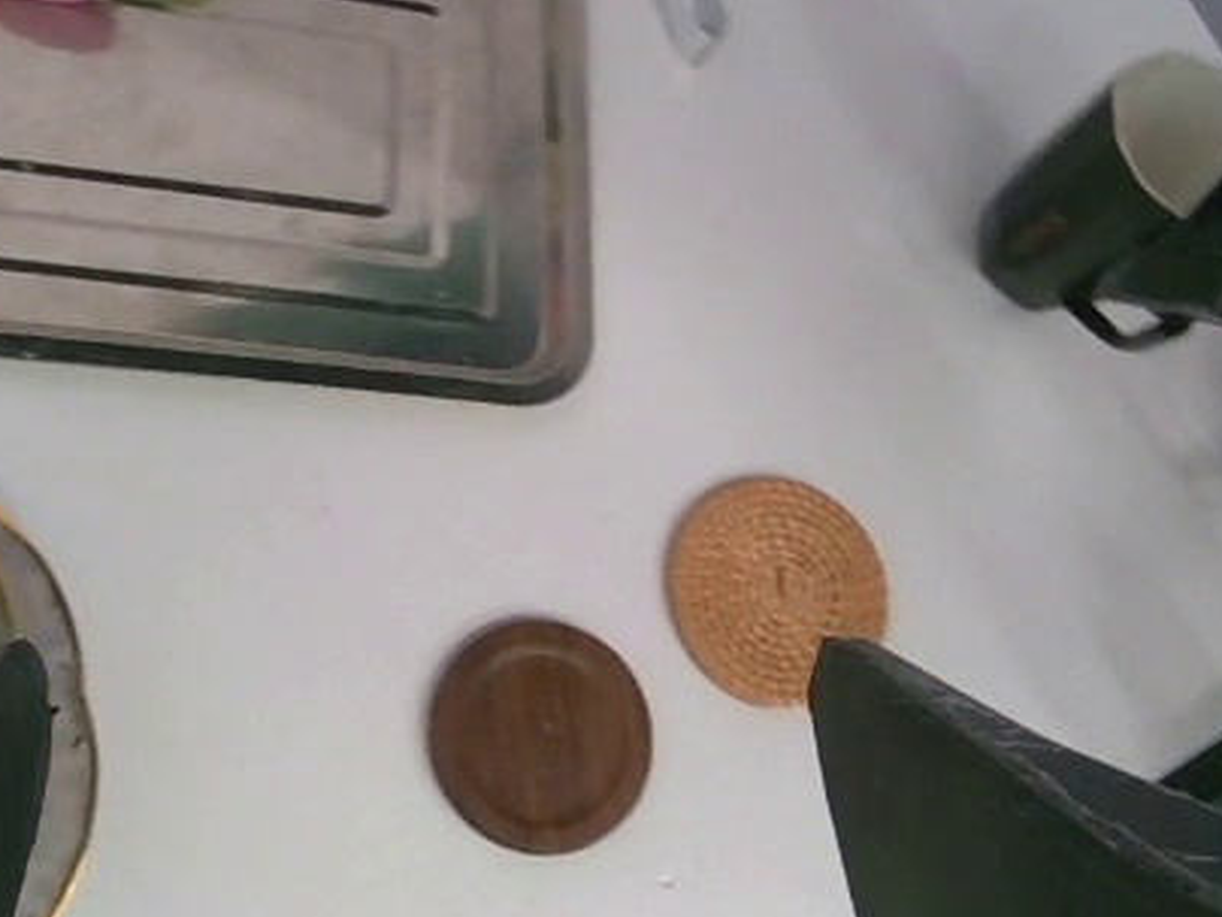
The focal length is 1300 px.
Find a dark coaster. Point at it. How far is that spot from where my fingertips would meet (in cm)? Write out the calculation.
Where the fingertips would meet: pixel (431, 665), depth ~ 14.9 cm
Dark coaster: pixel (539, 718), depth ~ 50.8 cm
Forward = object depth - fingertip depth = 50.8 - 14.9 = 35.9 cm
Right of the fingertips ~ 3.8 cm
Down from the fingertips ~ 6.4 cm
Distance = sqrt(forward**2 + right**2 + down**2) = sqrt(35.9**2 + 3.8**2 + 6.4**2) = 36.7 cm
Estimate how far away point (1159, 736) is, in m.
0.577
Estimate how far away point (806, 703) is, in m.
0.536
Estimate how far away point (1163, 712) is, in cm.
58.0
